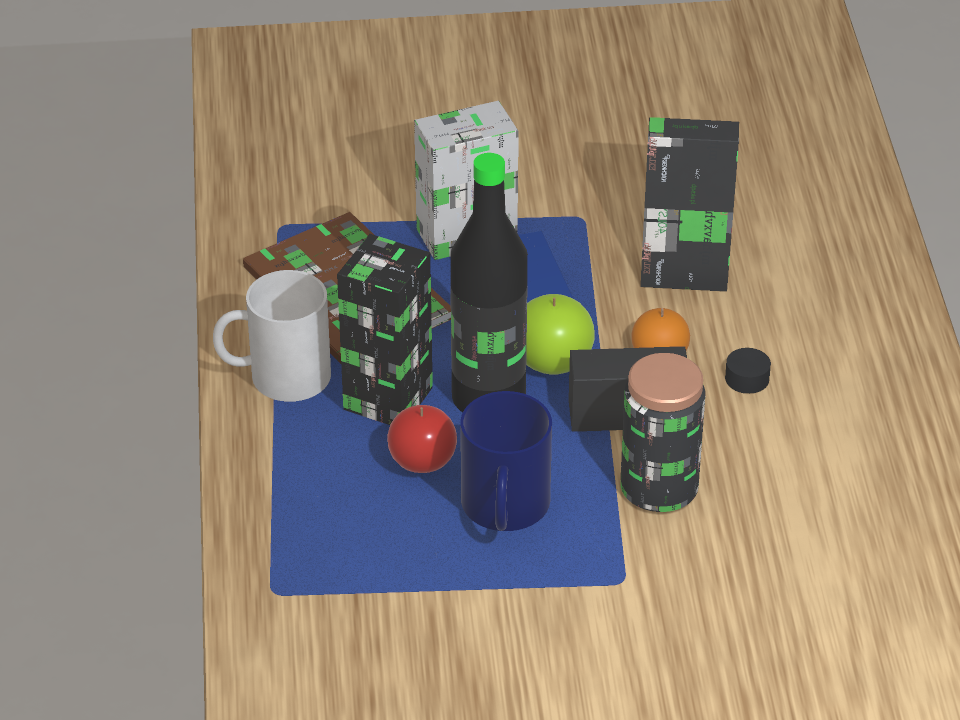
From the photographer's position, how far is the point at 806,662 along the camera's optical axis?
8.233 ft

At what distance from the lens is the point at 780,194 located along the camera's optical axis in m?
3.026

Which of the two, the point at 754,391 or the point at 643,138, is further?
the point at 643,138

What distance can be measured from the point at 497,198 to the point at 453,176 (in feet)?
0.939

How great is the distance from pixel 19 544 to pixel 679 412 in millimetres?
1206

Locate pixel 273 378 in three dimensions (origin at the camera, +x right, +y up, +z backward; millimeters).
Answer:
(-210, -19, -2756)

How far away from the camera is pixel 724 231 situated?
2.846 m

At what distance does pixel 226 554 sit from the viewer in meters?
2.613

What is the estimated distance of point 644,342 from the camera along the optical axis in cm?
278.2

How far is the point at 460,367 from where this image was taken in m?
2.722

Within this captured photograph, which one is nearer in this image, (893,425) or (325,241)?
(893,425)

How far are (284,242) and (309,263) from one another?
0.046 m

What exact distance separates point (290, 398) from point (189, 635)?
67.5 cm

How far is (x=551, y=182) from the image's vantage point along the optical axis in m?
3.042

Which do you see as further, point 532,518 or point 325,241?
point 325,241

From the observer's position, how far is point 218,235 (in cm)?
297.3

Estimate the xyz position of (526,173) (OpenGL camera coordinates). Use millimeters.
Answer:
(52, 210, -3054)
